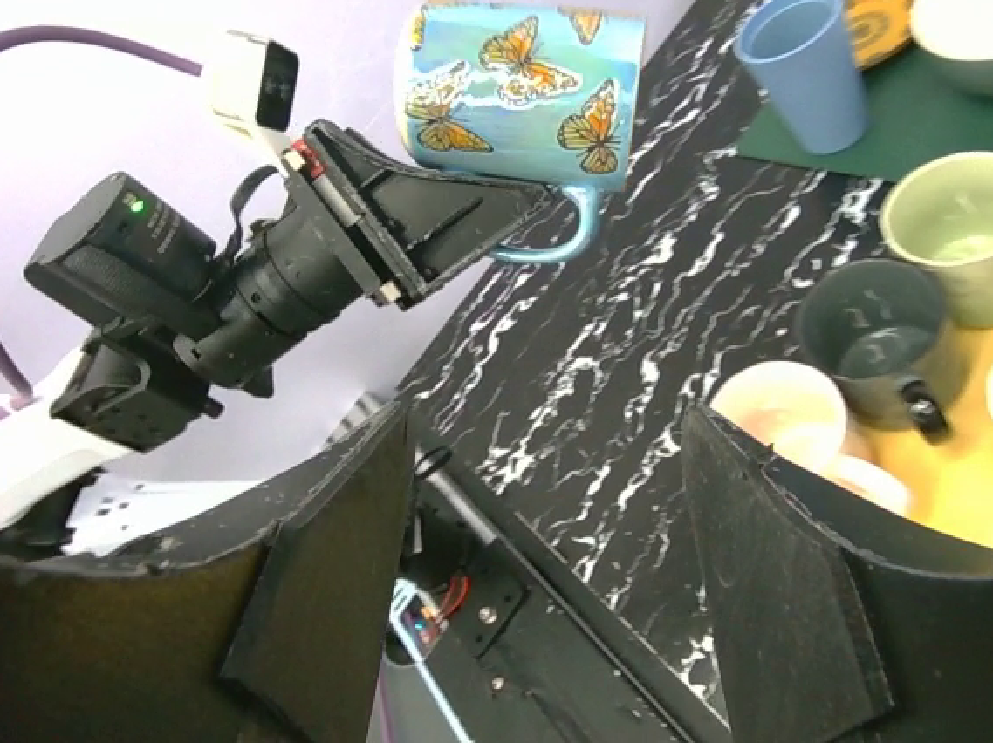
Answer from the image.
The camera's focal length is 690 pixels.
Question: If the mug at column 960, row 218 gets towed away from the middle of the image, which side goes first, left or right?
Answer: right

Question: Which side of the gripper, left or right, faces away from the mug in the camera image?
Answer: left

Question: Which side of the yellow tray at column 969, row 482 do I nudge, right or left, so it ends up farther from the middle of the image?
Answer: left

